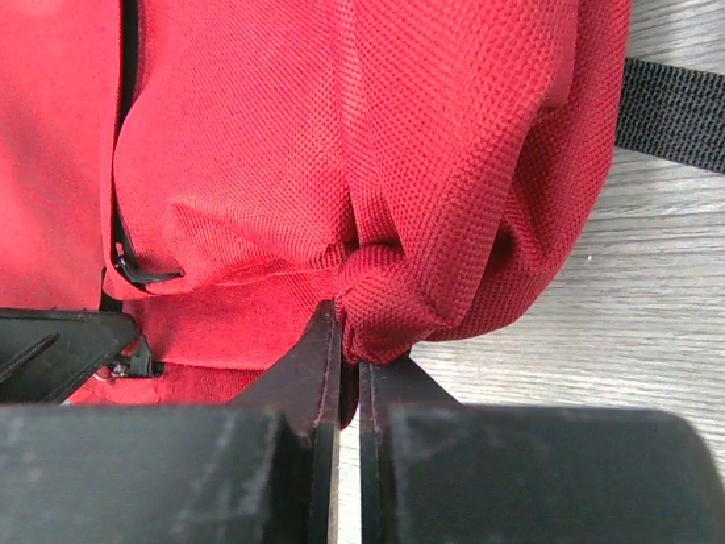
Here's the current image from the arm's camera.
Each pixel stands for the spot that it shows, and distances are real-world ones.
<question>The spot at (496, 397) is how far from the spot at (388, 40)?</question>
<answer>about 0.139 m</answer>
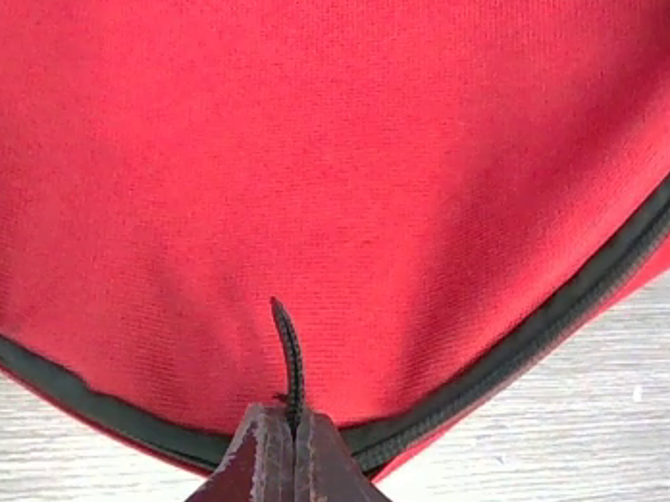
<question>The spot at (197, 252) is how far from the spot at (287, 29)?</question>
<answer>about 0.056 m</answer>
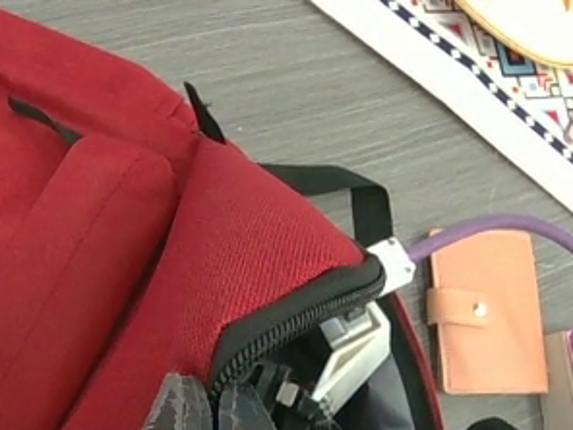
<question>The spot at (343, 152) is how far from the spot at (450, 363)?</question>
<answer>about 0.149 m</answer>
